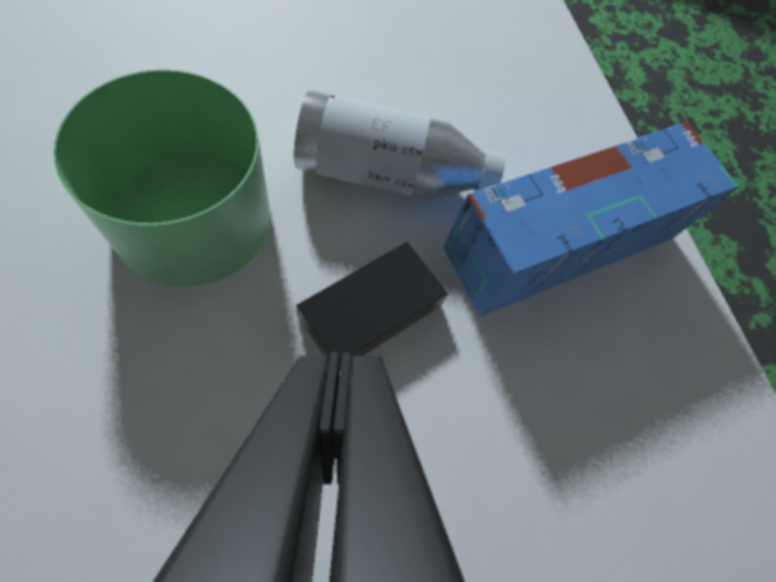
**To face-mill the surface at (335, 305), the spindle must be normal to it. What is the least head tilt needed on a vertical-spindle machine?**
0 deg.

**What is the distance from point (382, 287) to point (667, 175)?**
7.5 inches.

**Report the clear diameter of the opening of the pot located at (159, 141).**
4.0 inches.

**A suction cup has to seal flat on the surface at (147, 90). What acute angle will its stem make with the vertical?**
90 deg.

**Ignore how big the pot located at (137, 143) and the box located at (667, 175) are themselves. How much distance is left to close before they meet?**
4.7 inches.

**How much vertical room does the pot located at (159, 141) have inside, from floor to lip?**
2.9 inches.

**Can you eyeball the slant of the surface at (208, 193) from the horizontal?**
0 deg.

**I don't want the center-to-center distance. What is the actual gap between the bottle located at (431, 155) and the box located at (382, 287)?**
1.4 inches.

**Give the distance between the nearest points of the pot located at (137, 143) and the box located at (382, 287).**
1.9 inches.

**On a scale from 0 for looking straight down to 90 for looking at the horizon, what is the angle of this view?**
25 deg.

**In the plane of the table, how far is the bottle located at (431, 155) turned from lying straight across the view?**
11 deg.

